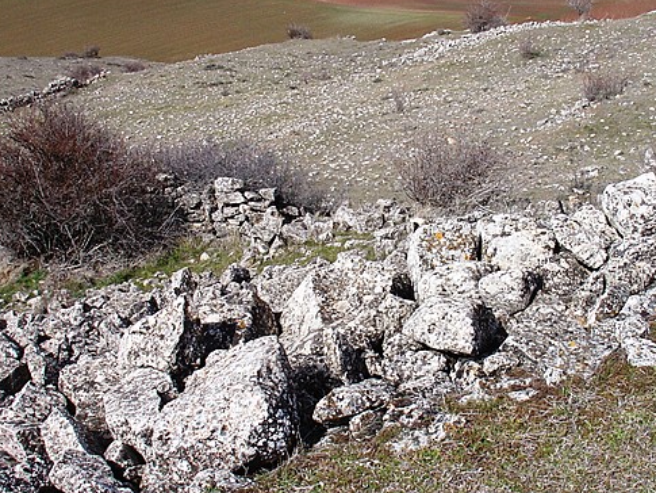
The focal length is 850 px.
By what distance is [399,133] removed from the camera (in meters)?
17.2

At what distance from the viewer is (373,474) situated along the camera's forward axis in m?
5.37

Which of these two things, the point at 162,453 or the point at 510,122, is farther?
the point at 510,122

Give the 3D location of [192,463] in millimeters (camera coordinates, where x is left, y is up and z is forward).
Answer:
(899, -1446, 5673)

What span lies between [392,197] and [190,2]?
37.5 metres

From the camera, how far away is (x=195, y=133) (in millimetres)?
20400

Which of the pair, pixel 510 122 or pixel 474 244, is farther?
pixel 510 122

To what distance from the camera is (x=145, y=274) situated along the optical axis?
12.0 metres

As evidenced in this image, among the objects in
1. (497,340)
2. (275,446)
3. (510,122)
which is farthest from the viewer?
(510,122)

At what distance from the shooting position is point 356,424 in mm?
5818

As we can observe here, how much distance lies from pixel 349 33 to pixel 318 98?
18.3 metres

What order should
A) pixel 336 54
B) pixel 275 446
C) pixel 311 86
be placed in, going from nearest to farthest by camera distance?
pixel 275 446 < pixel 311 86 < pixel 336 54

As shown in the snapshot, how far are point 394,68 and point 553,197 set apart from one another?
13.0m

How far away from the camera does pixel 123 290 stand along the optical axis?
35.7ft

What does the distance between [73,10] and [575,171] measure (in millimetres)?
41536

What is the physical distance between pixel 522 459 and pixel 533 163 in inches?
377

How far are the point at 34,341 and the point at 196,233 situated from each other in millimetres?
4495

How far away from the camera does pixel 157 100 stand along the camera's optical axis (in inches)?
980

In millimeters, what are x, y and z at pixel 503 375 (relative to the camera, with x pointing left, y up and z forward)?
(-1278, -939, 6125)

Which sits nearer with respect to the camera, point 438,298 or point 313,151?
point 438,298

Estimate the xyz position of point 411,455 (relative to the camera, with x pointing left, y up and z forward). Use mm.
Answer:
(-545, -1357, 5482)

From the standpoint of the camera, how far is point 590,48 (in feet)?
72.2

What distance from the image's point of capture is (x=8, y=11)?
48.5 metres
